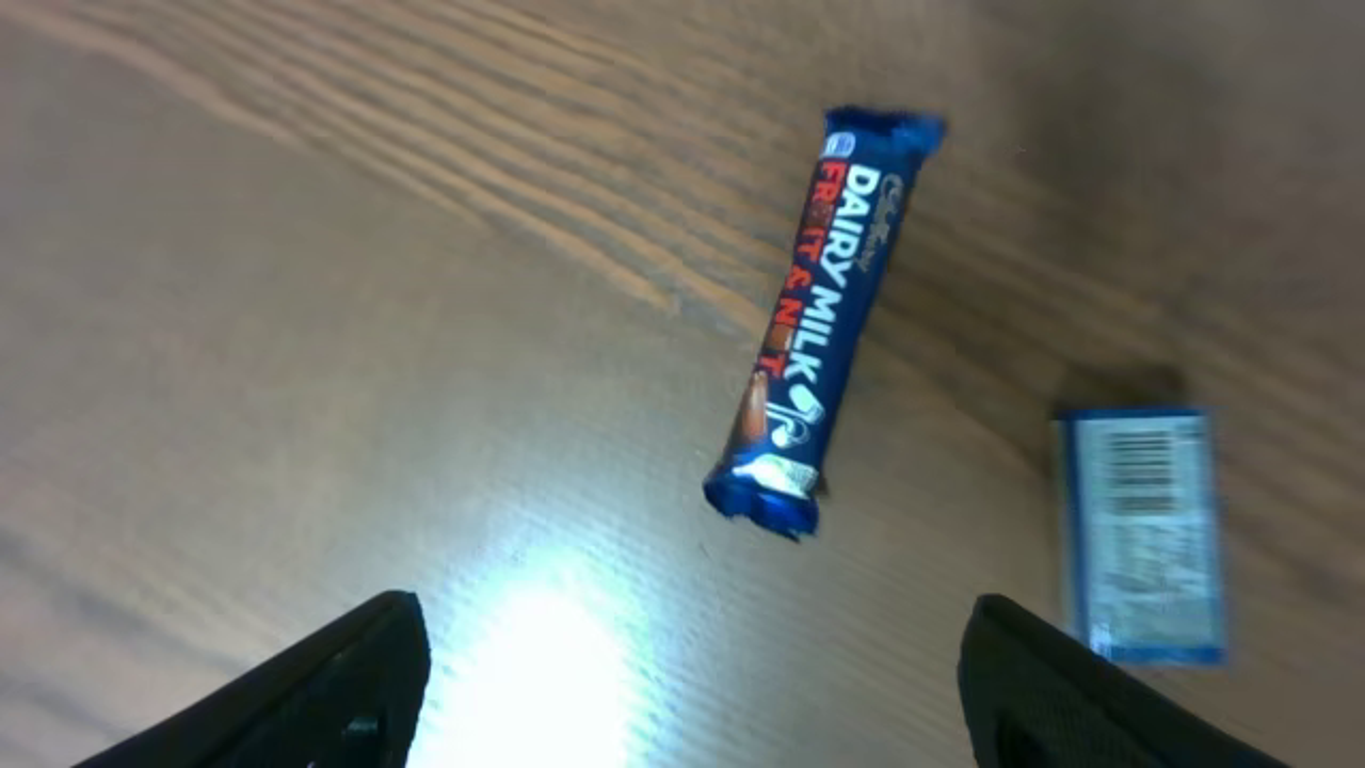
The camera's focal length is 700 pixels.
How far back from the lens is the blue Dairy Milk bar?
22.3 cm

How far back from the lens is the small blue packet?
20.7 cm

Before I go further, how long is the small blue packet?
7.8 cm

Estimate the true distance between the blue Dairy Milk bar at [820, 321] and the small blue packet at [1144, 530].
11.6 cm

